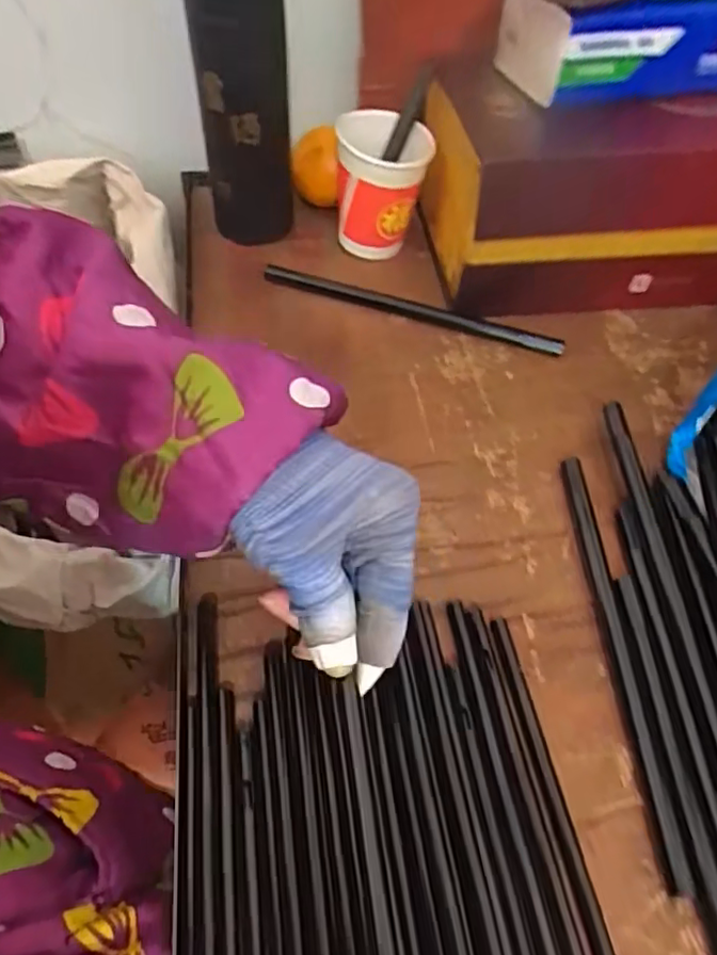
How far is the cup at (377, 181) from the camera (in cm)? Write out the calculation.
Edge pixels: (381, 109), (381, 260)
Actual size ≈ 11.8 cm
Apparent size = 260 − 109 = 151 px
Focal length ≈ 640 px
Distance from the camera = focal length × actual size / apparent size = 640 × 11.8 / 151 = 50.0 cm
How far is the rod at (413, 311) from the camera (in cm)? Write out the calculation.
Edge pixels: (263, 271), (565, 350)
Actual size ≈ 23.3 cm
Apparent size = √((565 − 263)² + (350 − 271)²) = 312 px
Distance from the camera = focal length × actual size / apparent size = 640 × 23.3 / 312 = 47.8 cm
